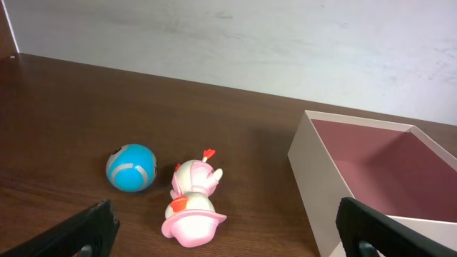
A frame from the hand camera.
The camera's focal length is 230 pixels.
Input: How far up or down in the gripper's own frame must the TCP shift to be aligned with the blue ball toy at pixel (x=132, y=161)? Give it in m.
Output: down 0.078
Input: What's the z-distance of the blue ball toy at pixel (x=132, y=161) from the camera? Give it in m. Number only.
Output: 0.266
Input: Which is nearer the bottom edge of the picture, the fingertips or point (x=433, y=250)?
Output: point (x=433, y=250)
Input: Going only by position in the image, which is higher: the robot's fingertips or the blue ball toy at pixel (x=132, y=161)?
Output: the blue ball toy at pixel (x=132, y=161)
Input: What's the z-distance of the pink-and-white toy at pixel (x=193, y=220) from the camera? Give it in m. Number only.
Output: 0.228
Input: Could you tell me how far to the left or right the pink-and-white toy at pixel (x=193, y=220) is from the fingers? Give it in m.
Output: left 0.035
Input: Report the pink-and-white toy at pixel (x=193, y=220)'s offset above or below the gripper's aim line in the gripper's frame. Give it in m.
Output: down 0.109
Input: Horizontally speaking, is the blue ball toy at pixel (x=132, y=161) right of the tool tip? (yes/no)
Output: no
